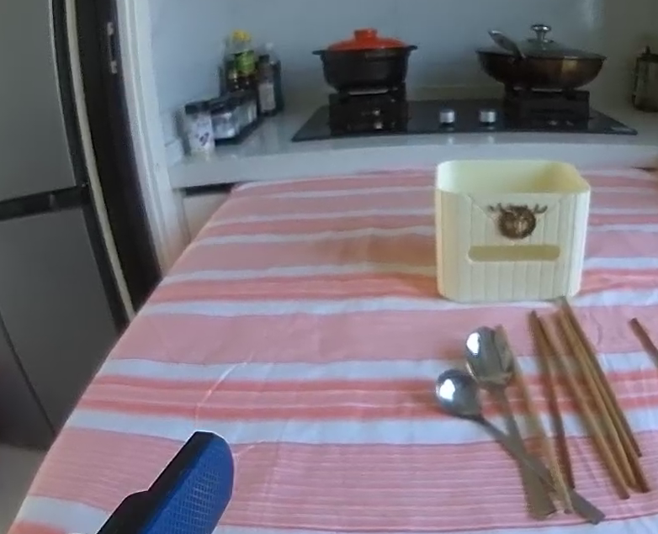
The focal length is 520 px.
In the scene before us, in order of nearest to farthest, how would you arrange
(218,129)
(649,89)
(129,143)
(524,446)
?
(524,446), (129,143), (218,129), (649,89)

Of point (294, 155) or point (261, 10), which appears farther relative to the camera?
point (261, 10)

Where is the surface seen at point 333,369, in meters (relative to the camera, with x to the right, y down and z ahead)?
(0.003, 0.093, 0.471)

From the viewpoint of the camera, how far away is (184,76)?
1.110 metres

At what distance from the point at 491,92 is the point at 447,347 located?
1168 mm

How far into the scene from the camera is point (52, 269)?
1114 millimetres

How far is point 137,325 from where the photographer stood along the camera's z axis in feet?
1.918

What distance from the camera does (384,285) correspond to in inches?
23.42

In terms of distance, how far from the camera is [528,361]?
44.2 centimetres

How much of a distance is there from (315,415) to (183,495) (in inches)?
13.22

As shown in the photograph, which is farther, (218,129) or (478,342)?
(218,129)

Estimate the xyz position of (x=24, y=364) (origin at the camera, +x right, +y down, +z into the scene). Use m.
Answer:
(-0.877, 0.253, 1.270)

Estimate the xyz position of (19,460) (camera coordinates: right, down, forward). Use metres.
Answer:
(-1.061, 0.596, 1.413)

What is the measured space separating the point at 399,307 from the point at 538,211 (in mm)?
178

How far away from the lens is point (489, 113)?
1.041 m

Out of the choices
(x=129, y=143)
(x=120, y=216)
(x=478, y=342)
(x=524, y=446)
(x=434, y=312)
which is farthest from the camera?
(x=120, y=216)

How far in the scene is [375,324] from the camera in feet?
1.742

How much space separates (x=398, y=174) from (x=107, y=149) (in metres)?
0.581

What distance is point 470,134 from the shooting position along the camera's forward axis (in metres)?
1.000

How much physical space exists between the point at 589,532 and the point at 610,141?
0.870 meters

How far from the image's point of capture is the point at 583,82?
41.87 inches

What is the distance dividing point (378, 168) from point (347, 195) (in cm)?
12.3
